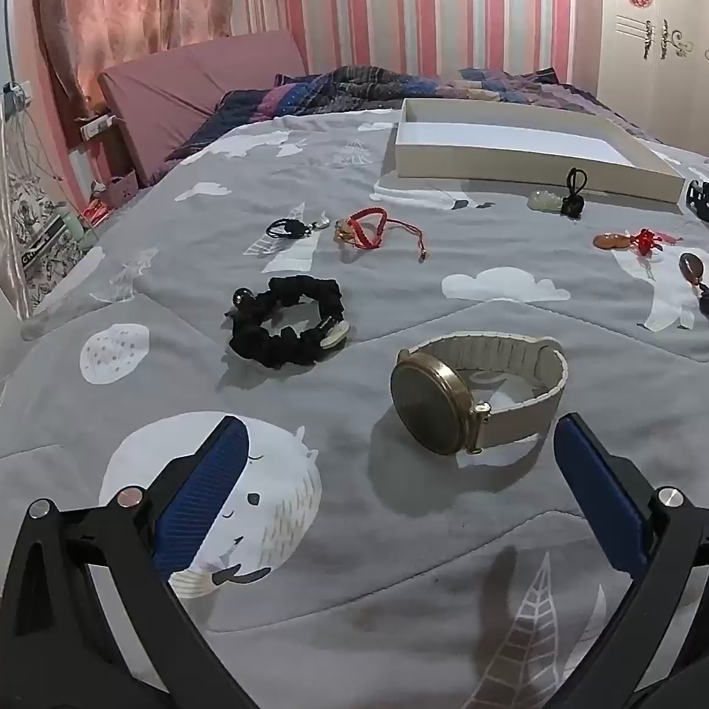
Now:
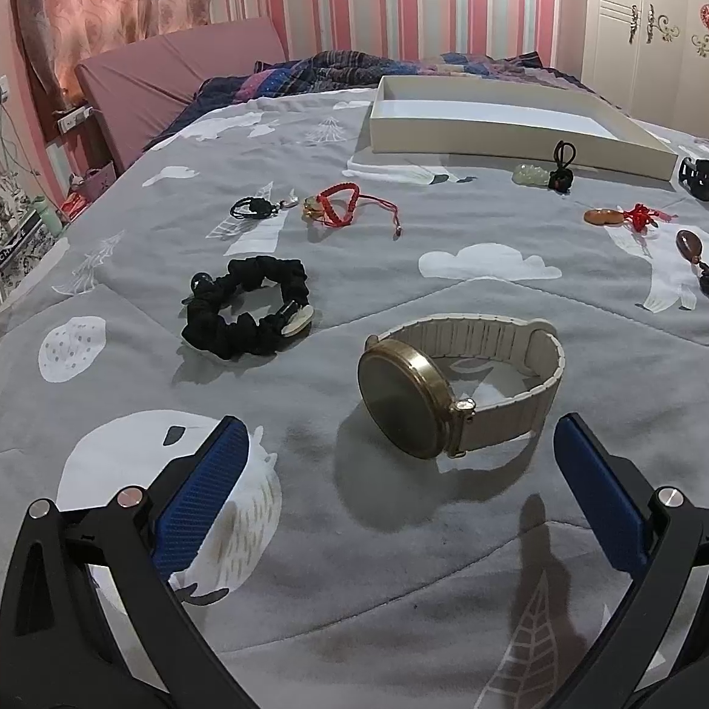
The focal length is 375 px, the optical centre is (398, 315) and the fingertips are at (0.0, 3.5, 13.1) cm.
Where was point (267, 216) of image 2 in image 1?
[301, 236]
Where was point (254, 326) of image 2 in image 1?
[296, 339]
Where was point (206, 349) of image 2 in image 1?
[251, 358]
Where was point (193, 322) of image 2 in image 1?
[240, 333]
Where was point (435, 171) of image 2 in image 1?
[456, 197]
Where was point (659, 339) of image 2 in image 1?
[658, 356]
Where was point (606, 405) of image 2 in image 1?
[609, 413]
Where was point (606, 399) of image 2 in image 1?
[609, 408]
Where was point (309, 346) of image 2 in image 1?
[345, 358]
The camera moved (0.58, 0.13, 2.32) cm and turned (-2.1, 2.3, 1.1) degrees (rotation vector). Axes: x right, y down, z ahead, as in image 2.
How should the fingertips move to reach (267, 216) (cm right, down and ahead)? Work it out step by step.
In image 1: (301, 236)
Lens distortion: too large to triangulate
Depth ≈ 24.8 cm
Right of the camera ≈ -9.3 cm
Down from the camera ≈ -7.0 cm
Offset = (right, down, depth) - fingertips = (-9.3, -7.0, 24.8) - (0.0, 3.5, 13.1) = (-9.3, -10.5, 11.7) cm
Between the fingers? no
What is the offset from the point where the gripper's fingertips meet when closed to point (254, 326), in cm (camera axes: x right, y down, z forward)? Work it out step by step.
In image 1: (296, 339)
Lens distortion: too large to triangulate
Depth ≈ 16.0 cm
Right of the camera ≈ -6.5 cm
Down from the camera ≈ 0.5 cm
Offset = (right, down, depth) - fingertips = (-6.5, 0.5, 16.0) - (0.0, 3.5, 13.1) = (-6.5, -3.0, 2.9) cm
Between the fingers? no
